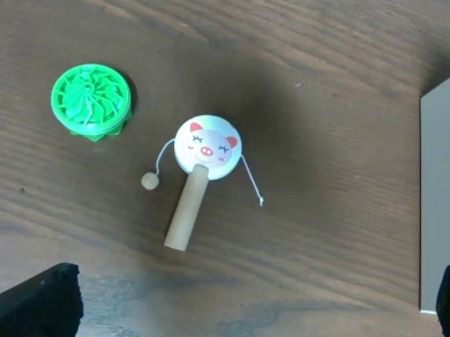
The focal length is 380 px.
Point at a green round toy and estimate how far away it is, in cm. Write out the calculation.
Pixel: (91, 92)
Edge pixels: (59, 78), (123, 121)
Size in the image = sqrt((123 - 59)**2 + (121 - 78)**2) = 77 px
Real size ~ 5.2 cm
Depth = focal length * real size / size in the image = 380 * 5.2 / 77 = 25.7 cm
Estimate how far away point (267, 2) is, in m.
0.344
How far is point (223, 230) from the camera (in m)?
0.272
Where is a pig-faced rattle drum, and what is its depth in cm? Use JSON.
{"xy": [207, 140], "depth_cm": 27.9}
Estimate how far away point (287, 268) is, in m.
0.273
